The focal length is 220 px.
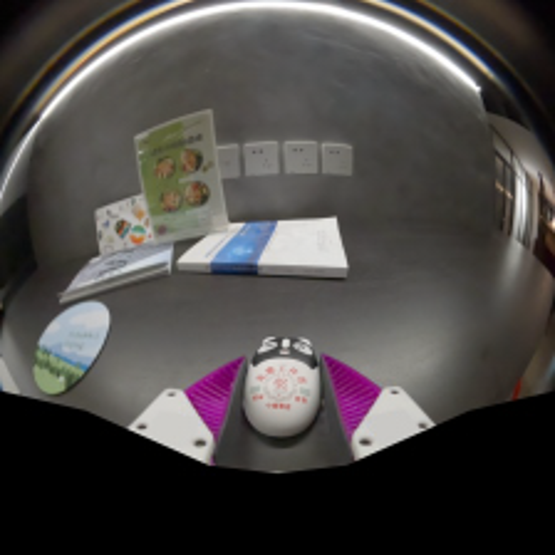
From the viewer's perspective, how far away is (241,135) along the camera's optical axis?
0.466m

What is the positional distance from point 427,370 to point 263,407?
0.556 feet

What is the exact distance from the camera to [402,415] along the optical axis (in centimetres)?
6.8

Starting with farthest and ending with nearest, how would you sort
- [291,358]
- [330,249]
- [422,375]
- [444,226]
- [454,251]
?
1. [444,226]
2. [454,251]
3. [330,249]
4. [422,375]
5. [291,358]

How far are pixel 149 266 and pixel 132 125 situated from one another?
0.464 m

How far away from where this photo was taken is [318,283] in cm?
32.6

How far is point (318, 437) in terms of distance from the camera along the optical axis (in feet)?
0.423

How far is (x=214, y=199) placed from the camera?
0.473m

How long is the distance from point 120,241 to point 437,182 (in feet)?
3.456

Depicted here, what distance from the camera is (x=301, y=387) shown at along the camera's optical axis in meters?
0.122

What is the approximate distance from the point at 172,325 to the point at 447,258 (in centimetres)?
55.4

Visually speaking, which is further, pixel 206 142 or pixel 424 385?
pixel 206 142

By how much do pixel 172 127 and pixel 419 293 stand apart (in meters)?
0.610

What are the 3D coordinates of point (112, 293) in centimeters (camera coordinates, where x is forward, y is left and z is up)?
(32.5, 31.8, -3.2)

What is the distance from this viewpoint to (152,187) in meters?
0.438

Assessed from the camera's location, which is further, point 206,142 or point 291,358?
point 206,142

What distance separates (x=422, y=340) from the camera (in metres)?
0.201

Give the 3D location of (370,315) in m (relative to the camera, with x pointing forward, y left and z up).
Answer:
(0.252, -0.116, -0.049)

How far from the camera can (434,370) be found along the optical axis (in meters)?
0.162

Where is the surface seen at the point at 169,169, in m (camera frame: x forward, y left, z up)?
(0.424, 0.258, 0.256)

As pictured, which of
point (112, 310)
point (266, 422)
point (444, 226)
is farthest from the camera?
point (444, 226)

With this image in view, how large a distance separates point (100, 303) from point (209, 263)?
0.743 ft

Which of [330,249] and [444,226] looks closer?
[330,249]
